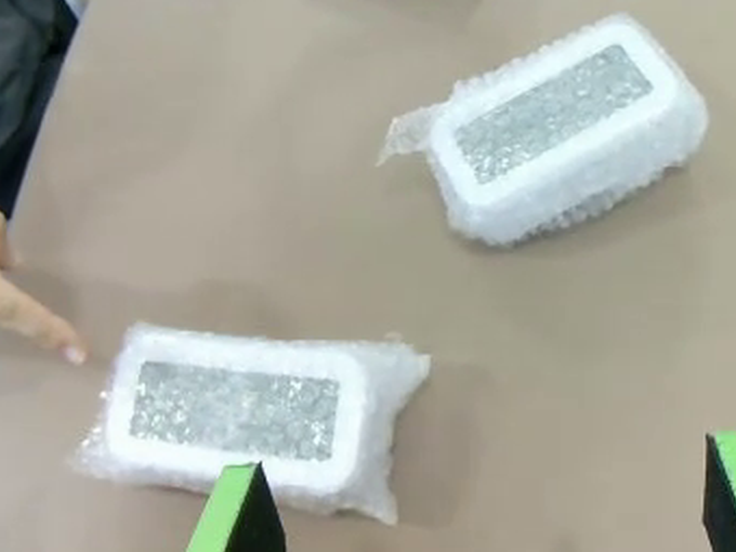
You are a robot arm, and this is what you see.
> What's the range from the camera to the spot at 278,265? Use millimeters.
476 mm
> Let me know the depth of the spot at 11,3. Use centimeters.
69.7 cm
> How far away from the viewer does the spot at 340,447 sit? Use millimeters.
373 mm
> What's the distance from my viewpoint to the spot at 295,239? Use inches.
18.9 in
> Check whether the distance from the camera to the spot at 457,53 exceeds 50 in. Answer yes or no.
No
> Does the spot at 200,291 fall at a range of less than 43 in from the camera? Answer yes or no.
Yes
